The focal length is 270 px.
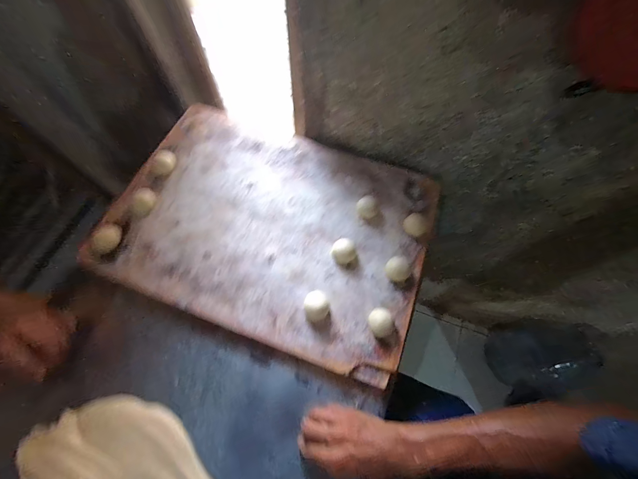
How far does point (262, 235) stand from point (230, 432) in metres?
0.33

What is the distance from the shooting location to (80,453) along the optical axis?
0.38 m

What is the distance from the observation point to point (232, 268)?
502 mm

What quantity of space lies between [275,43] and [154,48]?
0.29m

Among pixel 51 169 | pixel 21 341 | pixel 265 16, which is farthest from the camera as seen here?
pixel 265 16

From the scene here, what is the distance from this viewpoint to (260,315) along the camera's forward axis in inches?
18.41

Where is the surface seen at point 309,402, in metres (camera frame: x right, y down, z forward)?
(-0.016, 0.265, 0.438)

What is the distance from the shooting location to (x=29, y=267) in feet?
1.40

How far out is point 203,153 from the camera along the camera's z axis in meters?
0.61

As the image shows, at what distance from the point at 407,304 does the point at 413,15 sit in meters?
0.46

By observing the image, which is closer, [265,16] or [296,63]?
[296,63]

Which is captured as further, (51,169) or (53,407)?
(51,169)

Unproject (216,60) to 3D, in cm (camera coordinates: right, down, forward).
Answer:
(-26.4, -46.2, 69.4)

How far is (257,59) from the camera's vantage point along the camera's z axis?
70.9 cm

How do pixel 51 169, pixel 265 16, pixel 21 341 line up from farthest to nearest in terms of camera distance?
pixel 265 16 → pixel 51 169 → pixel 21 341

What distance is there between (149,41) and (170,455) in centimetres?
81.0

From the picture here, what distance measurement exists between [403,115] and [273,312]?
1.451ft

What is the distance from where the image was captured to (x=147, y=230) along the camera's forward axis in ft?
1.73

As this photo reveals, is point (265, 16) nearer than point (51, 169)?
No

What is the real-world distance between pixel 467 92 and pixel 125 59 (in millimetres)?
770

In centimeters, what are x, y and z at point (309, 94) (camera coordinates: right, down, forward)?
(-2.1, -30.2, 56.2)

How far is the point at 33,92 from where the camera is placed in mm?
495

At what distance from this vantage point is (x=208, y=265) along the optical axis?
1.644 ft
